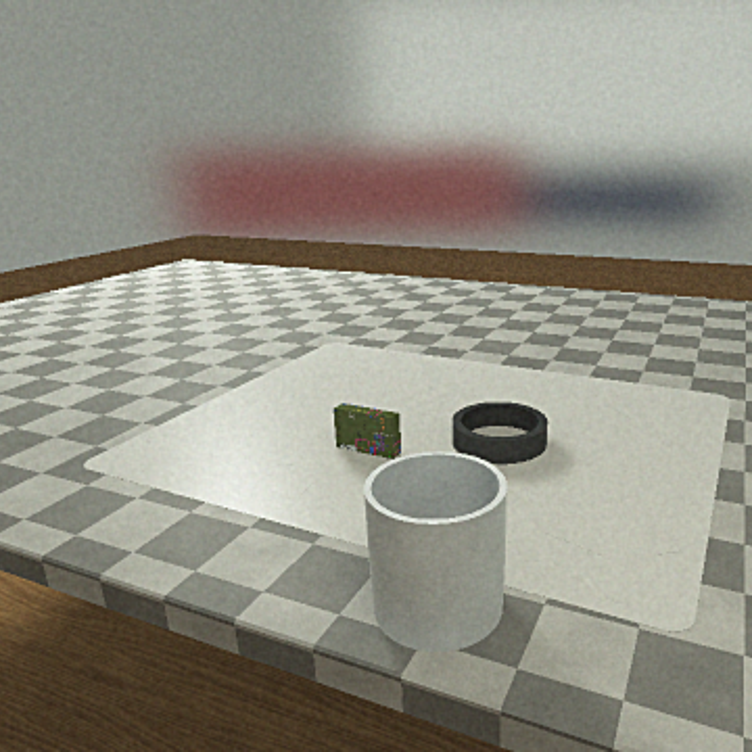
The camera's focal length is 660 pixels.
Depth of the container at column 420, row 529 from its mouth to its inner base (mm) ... 86
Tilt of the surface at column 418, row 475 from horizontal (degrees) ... 90
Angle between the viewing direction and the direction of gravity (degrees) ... 70
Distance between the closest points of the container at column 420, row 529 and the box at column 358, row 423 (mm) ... 166
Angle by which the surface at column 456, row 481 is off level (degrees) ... 90
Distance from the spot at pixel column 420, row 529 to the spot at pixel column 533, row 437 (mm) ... 270
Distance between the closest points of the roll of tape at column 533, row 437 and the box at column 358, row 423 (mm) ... 52
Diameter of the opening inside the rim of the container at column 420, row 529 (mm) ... 78
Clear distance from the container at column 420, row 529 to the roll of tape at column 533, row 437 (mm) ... 157
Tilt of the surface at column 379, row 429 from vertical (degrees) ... 1
